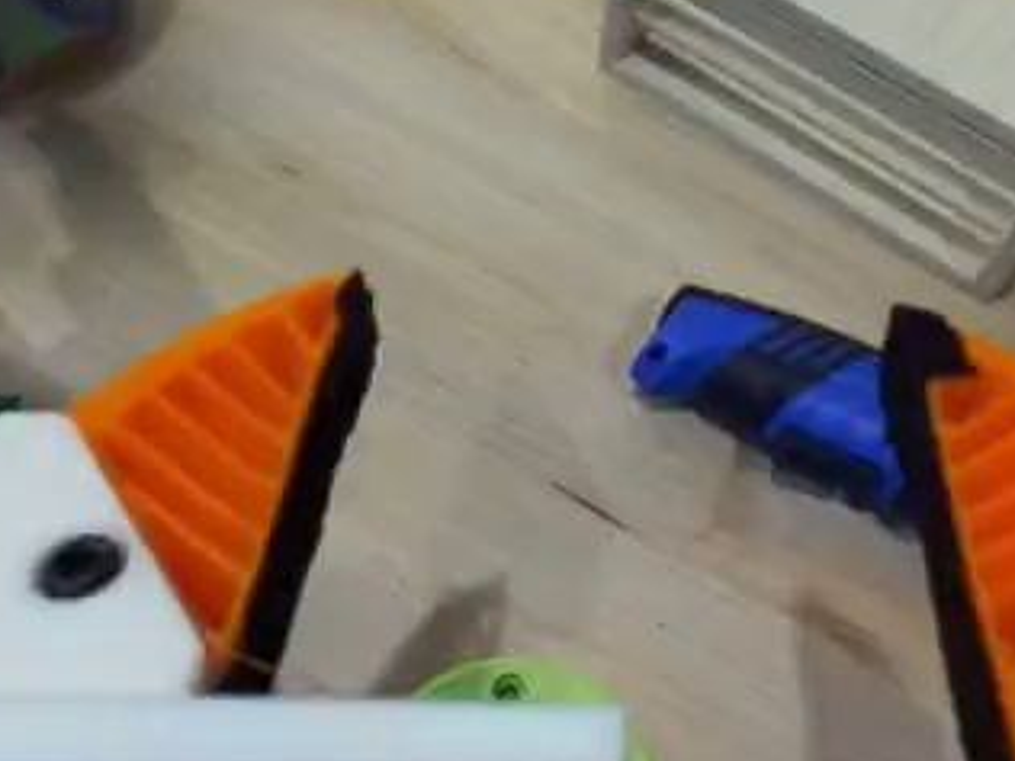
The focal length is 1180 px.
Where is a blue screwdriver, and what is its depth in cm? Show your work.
Location: (782, 386)
Edges: (765, 454), (825, 326)
Apparent size = √((825 − 765)² + (454 − 326)²) = 141 px
True size ≈ 4.7 cm
Distance from the camera = focal length × true size ÷ apparent size = 1180 × 4.7 ÷ 141 = 39.3 cm
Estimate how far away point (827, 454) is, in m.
0.38
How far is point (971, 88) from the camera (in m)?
0.43
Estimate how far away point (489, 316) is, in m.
0.43
